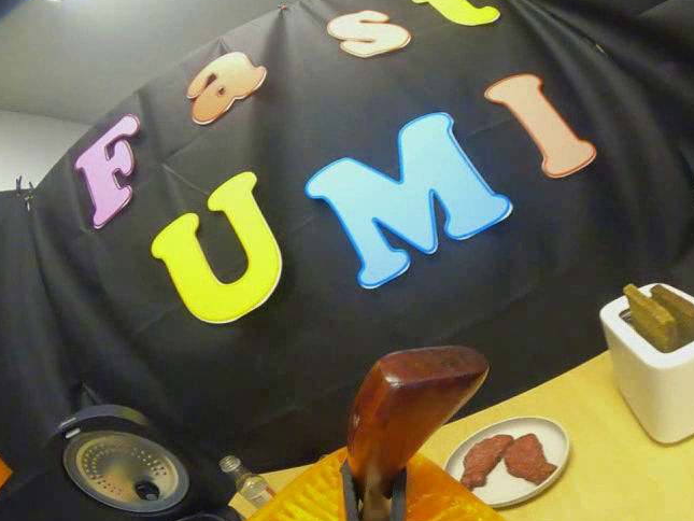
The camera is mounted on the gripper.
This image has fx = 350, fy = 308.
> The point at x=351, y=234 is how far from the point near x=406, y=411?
65.6 centimetres
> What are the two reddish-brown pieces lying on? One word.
Plate
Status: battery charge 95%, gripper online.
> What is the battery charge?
The battery charge is 95%.
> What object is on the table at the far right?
White container with brownish sticks
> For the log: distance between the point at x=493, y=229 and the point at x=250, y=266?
53.2 centimetres
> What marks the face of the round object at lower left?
It has many small holes in it.
